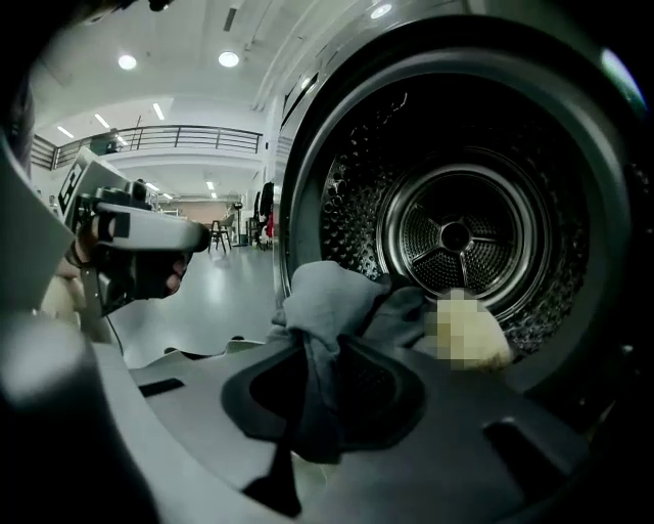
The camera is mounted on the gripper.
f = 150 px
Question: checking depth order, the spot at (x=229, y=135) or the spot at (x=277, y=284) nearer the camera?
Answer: spot at (x=277, y=284)

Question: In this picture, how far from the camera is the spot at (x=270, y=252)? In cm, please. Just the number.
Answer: 289

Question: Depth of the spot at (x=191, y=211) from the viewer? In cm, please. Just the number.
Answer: 387

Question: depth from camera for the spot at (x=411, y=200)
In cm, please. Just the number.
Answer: 53

